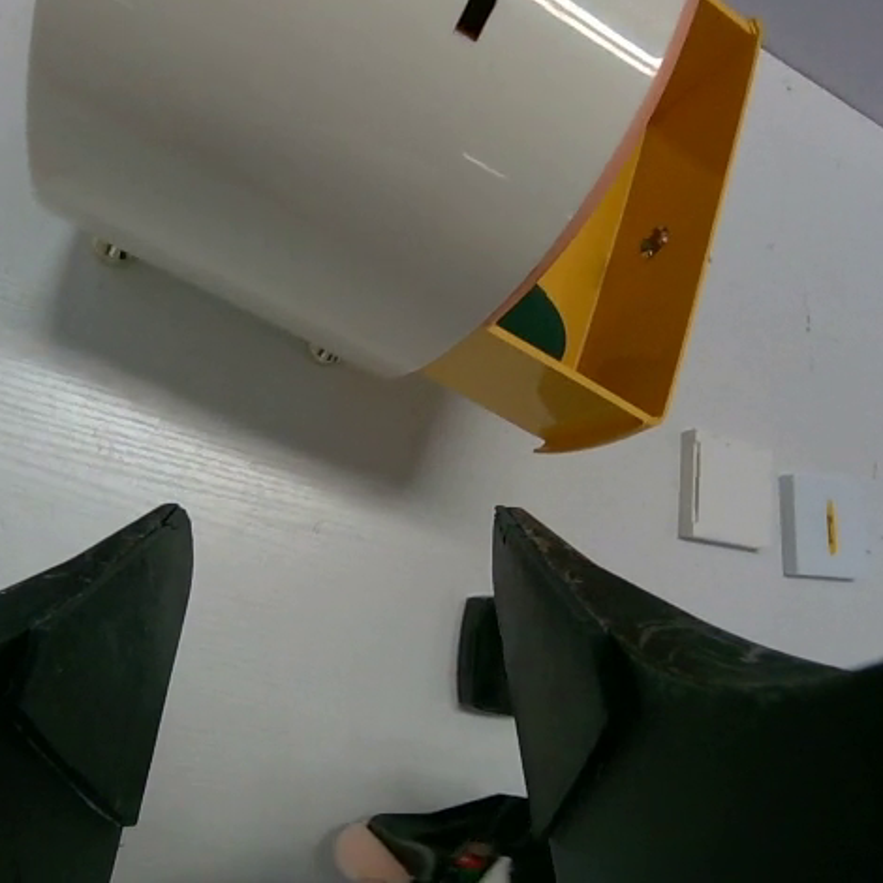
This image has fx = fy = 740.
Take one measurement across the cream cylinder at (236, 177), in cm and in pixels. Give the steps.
True size: about 19.8 cm
Opposite edges: (34, 177), (611, 177)
Size in pixels = 611 - 34 = 577 px
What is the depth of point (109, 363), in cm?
38.4
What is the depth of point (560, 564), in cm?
10.8
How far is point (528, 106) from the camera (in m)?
0.21
